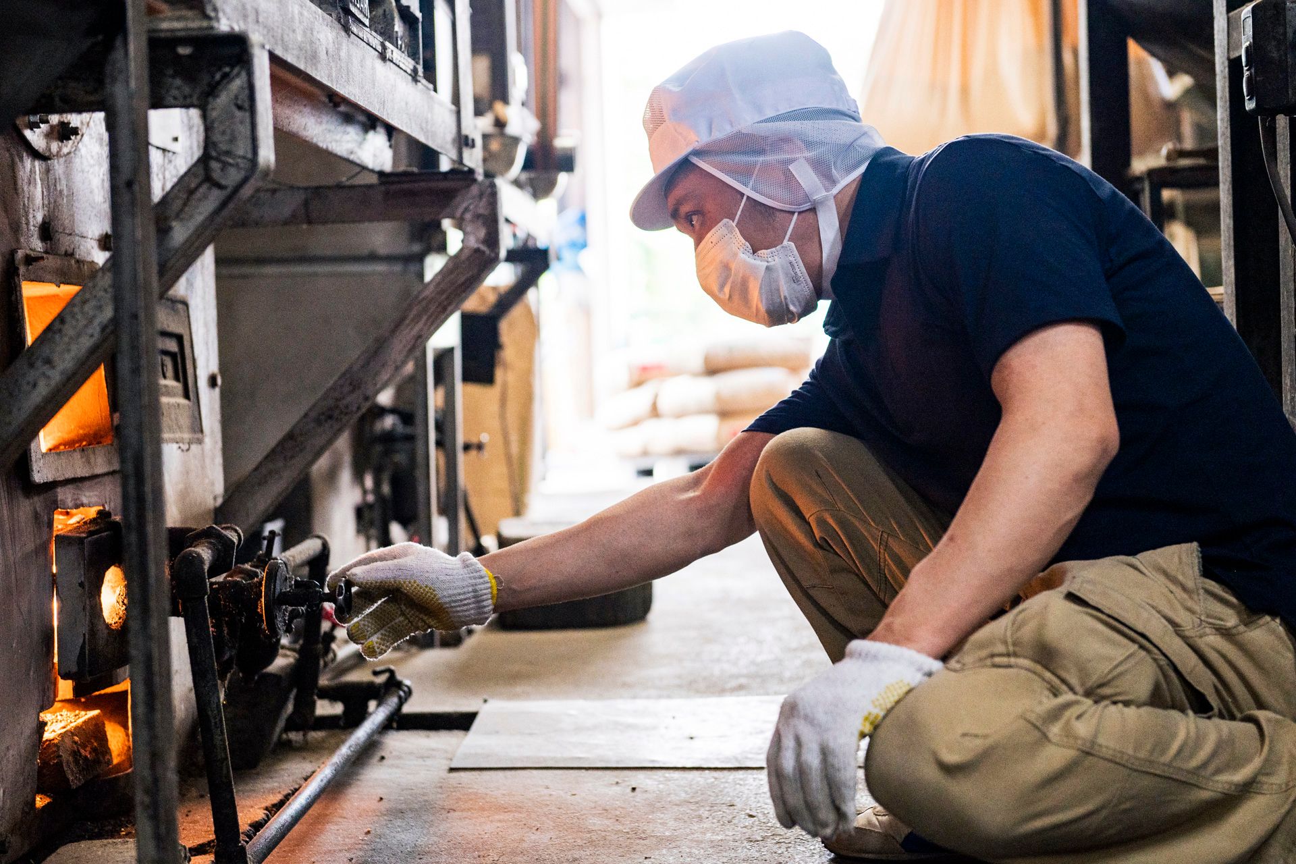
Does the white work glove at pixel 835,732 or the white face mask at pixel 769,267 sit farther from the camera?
The white face mask
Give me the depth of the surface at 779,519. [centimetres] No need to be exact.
About 211cm
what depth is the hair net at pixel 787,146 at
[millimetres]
About 2010mm
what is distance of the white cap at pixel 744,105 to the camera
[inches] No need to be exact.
About 80in
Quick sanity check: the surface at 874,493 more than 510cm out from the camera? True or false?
False
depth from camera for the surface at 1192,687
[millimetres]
About 1750mm
